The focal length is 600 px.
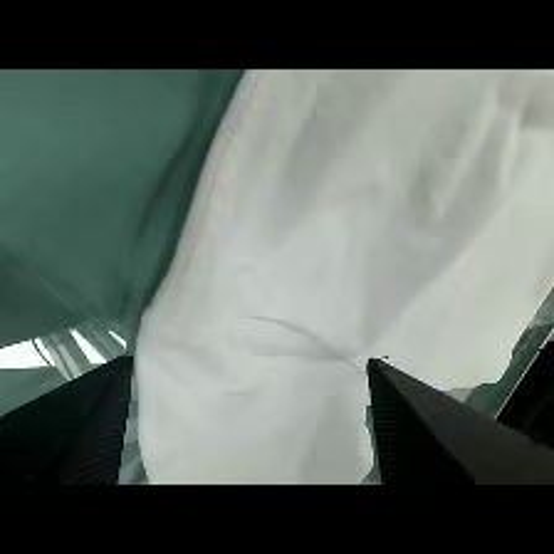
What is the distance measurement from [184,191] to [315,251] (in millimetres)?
88

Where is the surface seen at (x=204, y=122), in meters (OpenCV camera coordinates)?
(-0.016, -0.050, 0.179)

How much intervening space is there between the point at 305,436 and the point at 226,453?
77 mm

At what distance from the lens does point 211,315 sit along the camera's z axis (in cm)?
22.9

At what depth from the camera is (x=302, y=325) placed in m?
0.287

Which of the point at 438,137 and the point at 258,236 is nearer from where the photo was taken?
the point at 258,236

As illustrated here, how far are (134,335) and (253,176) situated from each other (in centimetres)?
6.9

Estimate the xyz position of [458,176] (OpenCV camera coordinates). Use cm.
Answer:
(11.1, -6.1, 32.9)

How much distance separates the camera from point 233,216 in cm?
20.9

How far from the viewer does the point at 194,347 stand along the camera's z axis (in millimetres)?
231

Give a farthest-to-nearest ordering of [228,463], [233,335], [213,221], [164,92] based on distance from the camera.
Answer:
[228,463] > [233,335] > [213,221] > [164,92]

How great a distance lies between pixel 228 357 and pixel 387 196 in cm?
10.8

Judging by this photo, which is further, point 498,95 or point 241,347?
point 498,95

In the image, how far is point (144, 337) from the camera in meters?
0.211

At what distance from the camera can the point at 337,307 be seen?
0.304m

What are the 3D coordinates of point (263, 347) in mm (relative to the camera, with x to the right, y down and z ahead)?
(3, 28, 270)

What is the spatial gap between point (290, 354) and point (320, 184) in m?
0.094

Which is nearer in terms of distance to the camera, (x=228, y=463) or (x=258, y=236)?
(x=258, y=236)

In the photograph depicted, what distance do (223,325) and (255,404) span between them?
73 millimetres

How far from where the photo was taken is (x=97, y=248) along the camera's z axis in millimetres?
176

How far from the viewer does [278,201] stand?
0.224 m

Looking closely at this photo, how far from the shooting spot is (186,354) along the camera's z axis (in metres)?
0.232

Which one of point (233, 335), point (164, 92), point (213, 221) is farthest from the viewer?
point (233, 335)
